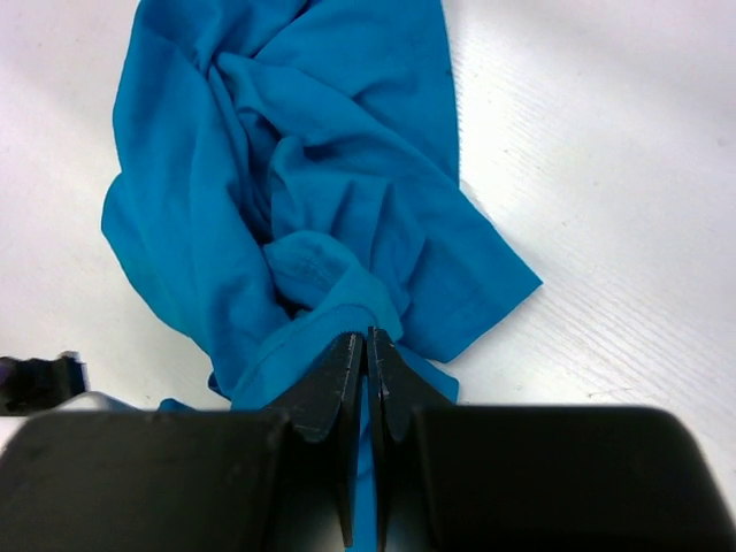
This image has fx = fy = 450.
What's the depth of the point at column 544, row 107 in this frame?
240 millimeters
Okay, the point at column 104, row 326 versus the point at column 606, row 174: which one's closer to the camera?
the point at column 606, row 174
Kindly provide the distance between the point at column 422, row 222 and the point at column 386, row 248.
25 millimeters
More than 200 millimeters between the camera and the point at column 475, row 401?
yes
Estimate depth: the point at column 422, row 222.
240 millimeters
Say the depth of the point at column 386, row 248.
234 millimeters
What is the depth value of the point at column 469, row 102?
248 millimeters
